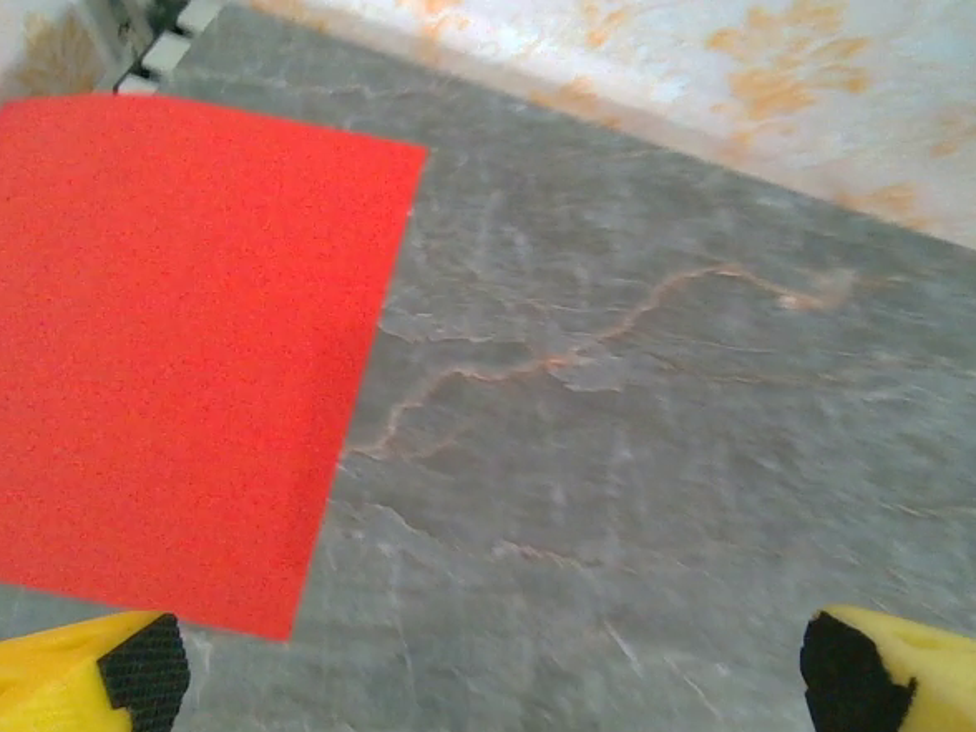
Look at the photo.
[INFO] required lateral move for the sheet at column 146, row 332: Left
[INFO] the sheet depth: 22 cm
